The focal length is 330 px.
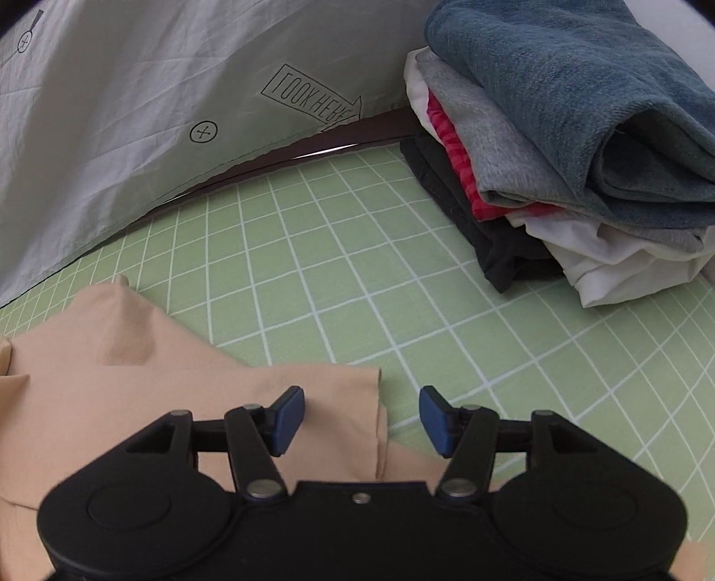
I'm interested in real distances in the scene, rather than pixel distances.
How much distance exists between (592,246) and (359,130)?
0.32m

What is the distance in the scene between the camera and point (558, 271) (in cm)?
22.0

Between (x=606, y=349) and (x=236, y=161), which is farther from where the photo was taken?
(x=236, y=161)

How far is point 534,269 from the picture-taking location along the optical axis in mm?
222

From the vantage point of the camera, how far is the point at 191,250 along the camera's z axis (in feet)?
0.93

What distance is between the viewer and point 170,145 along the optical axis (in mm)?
262

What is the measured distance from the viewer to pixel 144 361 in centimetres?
20.3

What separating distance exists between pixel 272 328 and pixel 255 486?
171 millimetres

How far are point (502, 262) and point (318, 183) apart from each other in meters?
0.22

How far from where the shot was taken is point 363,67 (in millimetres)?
291

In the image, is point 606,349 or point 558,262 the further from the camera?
point 558,262

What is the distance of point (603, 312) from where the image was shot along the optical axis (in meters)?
0.21

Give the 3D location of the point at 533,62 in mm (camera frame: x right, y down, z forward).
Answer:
(85, -124, 116)

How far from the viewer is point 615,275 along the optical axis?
0.559 feet

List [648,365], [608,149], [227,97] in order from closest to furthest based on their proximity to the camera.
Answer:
[608,149] → [648,365] → [227,97]

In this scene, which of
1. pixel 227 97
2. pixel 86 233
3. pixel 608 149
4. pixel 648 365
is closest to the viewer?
pixel 608 149

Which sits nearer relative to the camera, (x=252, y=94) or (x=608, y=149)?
(x=608, y=149)

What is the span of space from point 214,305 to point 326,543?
227mm

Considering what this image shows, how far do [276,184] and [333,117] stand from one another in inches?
4.00

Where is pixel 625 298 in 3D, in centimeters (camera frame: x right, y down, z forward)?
(19.4, -0.9, 19.2)

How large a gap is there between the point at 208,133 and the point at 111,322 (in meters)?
0.20

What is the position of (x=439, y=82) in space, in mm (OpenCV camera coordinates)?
(65, -199, 235)

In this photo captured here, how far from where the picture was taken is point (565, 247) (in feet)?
0.56
